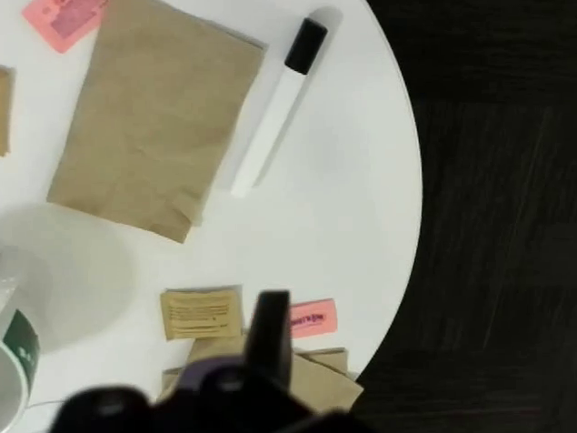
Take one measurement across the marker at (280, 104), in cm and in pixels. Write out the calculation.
Actual size ≈ 14.3 cm
Opposite edges: (239, 196), (317, 23)
Size in pixels = sqrt((317 - 239)^2 + (196 - 23)^2) = 190 px
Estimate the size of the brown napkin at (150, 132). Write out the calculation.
Actual size ≈ 16.2 cm
Opposite edges: (121, 222), (189, 15)
Size in pixels = sqrt((189 - 121)^2 + (222 - 15)^2) = 218 px
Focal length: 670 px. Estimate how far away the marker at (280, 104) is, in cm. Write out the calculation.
Depth = focal length * actual size / size in pixels = 670 * 14.3 / 190 = 50.4 cm
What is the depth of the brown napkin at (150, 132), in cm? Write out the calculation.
Depth = focal length * actual size / size in pixels = 670 * 16.2 / 218 = 49.8 cm
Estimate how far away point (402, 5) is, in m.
1.150
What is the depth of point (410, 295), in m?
1.447
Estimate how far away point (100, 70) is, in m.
0.457
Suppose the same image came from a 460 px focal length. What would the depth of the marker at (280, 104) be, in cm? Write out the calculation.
Depth = focal length * actual size / size in pixels = 460 * 14.3 / 190 = 34.6 cm
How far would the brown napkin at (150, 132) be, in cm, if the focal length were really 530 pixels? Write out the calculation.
Depth = focal length * actual size / size in pixels = 530 * 16.2 / 218 = 39.4 cm
